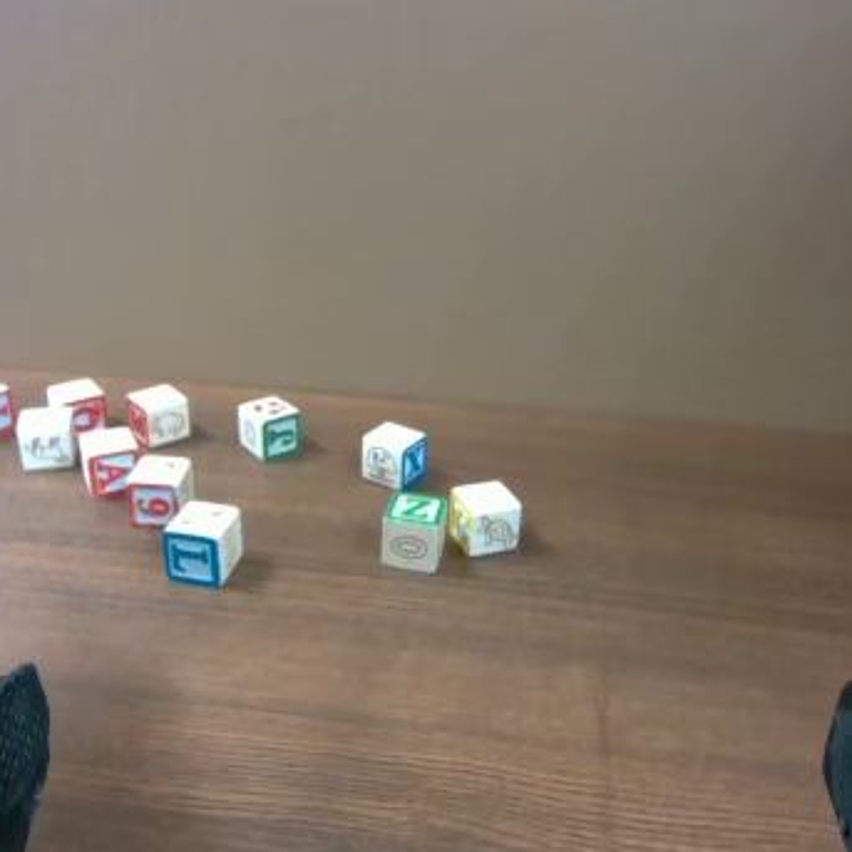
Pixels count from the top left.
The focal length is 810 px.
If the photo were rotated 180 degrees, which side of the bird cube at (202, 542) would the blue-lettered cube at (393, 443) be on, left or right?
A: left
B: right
A
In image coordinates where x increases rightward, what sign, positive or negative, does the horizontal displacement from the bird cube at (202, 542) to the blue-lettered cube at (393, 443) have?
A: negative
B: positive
B
